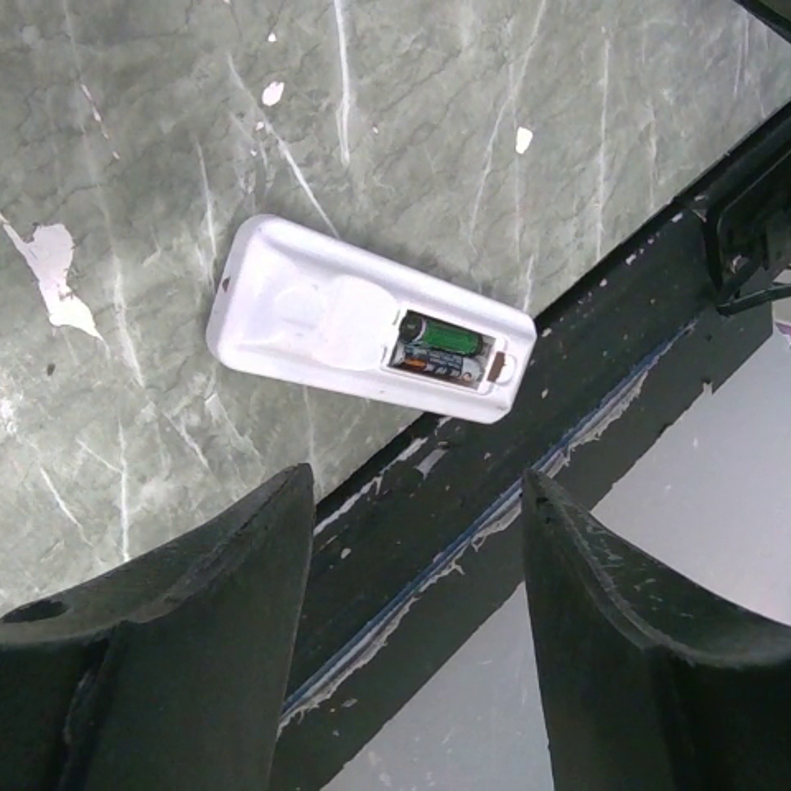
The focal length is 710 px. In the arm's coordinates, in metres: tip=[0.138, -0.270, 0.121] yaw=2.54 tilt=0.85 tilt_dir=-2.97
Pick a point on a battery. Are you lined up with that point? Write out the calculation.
Battery: pixel (429, 333)
Going straight down, the gripper lands at: (211, 364)
Gap right in the image: about 0.073 m
Gap up in the image: about 0.004 m
Image right, in the arm's axes = (cos(yaw), sin(yaw)) = (cos(2.54), sin(2.54)) = (-0.824, 0.566)
Image up, in the arm's axes = (-sin(yaw), cos(yaw)) = (-0.566, -0.824)
Move = gap right * image right + gap up * image up = 0.073 * (-0.824, 0.566) + 0.004 * (-0.566, -0.824) = (-0.062, 0.038) m
Target = tip + move = (0.138, -0.270) + (-0.062, 0.038) = (0.076, -0.232) m
Distance to move = sqrt((-0.062)^2 + 0.038^2) = 0.073 m
Lined up (within 0.02 m)? 0.073 >= 0.02, so no
